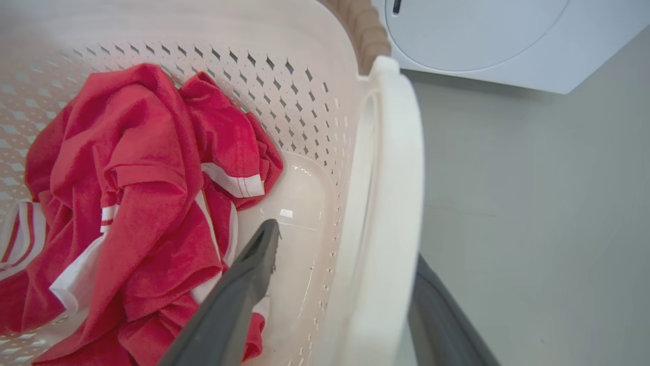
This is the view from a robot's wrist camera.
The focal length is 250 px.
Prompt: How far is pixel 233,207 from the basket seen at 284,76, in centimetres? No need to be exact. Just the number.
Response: 10

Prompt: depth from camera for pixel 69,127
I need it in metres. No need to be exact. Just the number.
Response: 0.15

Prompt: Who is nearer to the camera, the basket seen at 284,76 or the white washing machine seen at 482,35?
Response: basket

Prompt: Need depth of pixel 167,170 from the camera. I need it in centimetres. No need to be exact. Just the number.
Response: 14

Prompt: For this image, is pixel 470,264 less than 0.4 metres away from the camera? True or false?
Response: true

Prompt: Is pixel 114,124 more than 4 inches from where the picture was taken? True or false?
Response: true

